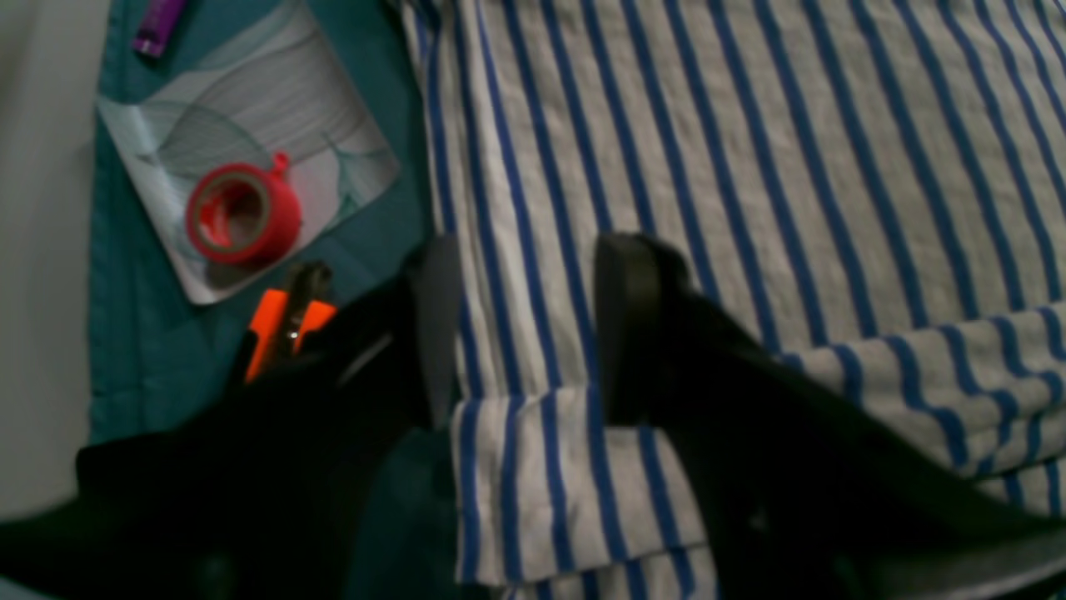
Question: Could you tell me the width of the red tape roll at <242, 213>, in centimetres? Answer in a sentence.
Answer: The width of the red tape roll at <242, 213> is 5.1 cm.

